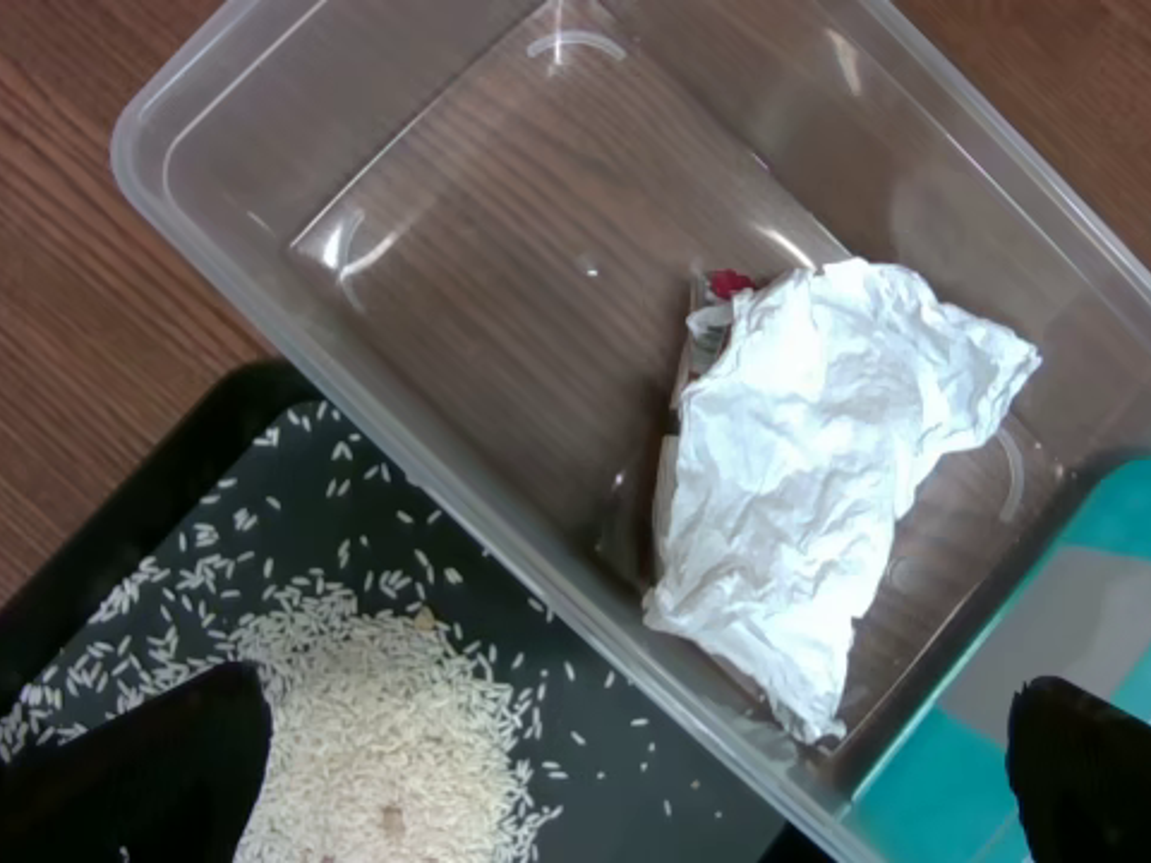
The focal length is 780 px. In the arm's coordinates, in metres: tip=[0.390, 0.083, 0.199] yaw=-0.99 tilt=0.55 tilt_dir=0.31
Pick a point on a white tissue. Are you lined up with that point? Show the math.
White tissue: pixel (866, 379)
Spot straight below the gripper: (569, 588)
Offset right in the picture ~ 0.108 m
Offset up in the picture ~ 0.066 m
Picture right, in the arm's axes = (cos(yaw), sin(yaw)) = (cos(-0.99), sin(-0.99)) = (0.549, -0.836)
Picture up, in the arm's axes = (-sin(yaw), cos(yaw)) = (0.836, 0.549)
Move = offset right * picture right + offset up * picture up = 0.108 * (0.549, -0.836) + 0.066 * (0.836, 0.549) = (0.114, -0.054) m
Goal = tip + move = (0.390, 0.083) + (0.114, -0.054) = (0.504, 0.029) m
Length of the move = sqrt(0.114**2 + (-0.054)**2) = 0.126 m
Lined up (within 0.02 m)? 0.126 >= 0.02, so no
